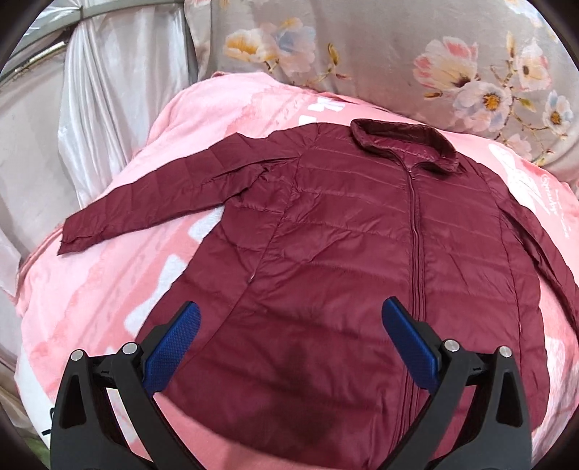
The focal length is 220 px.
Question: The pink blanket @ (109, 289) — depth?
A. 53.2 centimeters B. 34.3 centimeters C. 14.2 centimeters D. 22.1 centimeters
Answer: D.

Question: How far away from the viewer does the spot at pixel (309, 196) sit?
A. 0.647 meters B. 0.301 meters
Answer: B.

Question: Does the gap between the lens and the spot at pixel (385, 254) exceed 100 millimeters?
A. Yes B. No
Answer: A.

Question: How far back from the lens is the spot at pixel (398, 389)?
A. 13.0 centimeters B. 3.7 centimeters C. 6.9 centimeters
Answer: A.

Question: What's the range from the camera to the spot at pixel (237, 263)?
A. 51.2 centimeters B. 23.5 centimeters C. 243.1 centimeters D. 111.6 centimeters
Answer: B.

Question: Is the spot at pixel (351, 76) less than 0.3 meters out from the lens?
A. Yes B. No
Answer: B.

